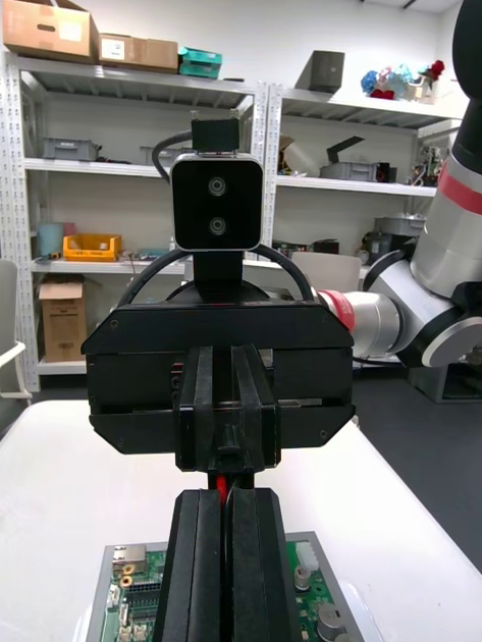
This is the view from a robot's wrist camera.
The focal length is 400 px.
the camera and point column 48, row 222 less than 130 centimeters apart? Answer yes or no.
No.

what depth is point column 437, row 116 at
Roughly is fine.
From where the picture was taken, point column 437, row 116 is about 258 centimeters away.

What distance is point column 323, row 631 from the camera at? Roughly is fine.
Relative to the camera, point column 323, row 631 sits at a depth of 28 centimeters.

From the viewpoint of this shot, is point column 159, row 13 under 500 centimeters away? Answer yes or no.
Yes.

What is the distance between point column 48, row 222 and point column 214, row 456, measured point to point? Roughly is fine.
The actual distance between point column 48, row 222 and point column 214, row 456 is close to 289 centimeters.

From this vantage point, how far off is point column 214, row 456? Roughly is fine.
Along the camera's viewing axis, point column 214, row 456 is 11 centimeters out.

